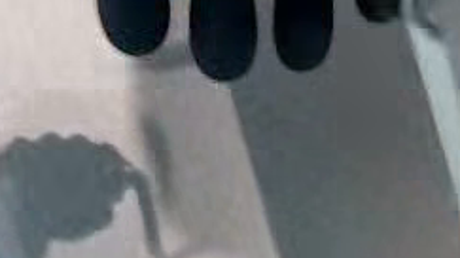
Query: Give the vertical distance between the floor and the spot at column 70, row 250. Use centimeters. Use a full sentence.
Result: Measured up from the floor, the spot at column 70, row 250 is at 0.0 cm.
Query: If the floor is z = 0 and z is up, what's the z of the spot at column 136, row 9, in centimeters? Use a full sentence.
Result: The spot at column 136, row 9 is 39.4 cm above the floor.
